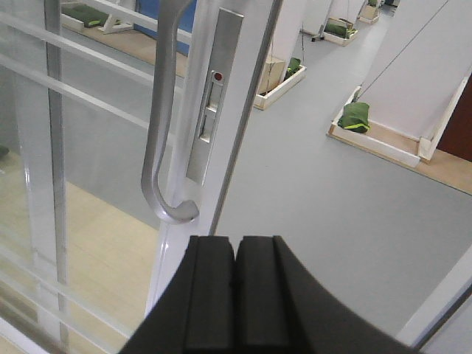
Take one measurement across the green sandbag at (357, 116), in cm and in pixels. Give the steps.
True size ≈ 17.7 cm
Opposite edges: (341, 115), (367, 118)
Apparent size = √((367 - 341)² + (118 - 115)²) = 26 px
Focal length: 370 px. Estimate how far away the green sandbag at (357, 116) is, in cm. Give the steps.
Depth = focal length × true size / apparent size = 370 × 17.7 / 26 = 251.9 cm
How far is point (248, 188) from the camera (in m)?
1.874
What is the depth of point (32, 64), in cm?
51.0
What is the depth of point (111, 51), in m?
0.471
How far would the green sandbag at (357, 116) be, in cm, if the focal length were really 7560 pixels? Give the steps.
Depth = focal length × true size / apparent size = 7560 × 17.7 / 26 = 5146.6 cm
